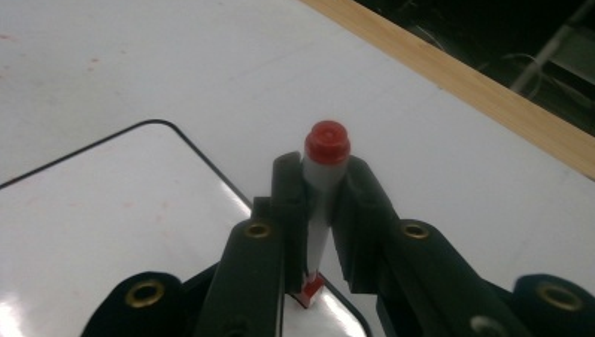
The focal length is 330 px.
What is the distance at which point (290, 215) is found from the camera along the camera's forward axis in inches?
3.07

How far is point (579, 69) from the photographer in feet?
4.16

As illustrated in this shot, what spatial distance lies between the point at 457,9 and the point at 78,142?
1.82 metres

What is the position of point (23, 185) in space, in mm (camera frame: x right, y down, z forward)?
(-160, 10, 184)

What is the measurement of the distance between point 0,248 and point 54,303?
4.5 centimetres

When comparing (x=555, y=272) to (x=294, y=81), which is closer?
(x=555, y=272)

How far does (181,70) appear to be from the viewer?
0.27 m

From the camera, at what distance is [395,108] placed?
281 mm

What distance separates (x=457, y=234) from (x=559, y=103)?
1.57m

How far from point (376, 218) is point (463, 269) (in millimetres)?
21

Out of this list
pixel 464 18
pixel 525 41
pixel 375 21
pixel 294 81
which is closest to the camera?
pixel 294 81

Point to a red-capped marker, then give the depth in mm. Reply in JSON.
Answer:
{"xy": [324, 188], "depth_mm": 89}

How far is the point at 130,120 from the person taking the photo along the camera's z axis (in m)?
0.23

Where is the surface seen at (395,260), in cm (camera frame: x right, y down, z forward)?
(2.0, 1.9, 6.8)

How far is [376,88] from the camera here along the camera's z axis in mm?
294

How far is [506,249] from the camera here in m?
0.21

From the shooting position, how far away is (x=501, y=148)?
0.881 feet

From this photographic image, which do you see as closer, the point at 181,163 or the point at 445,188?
the point at 181,163
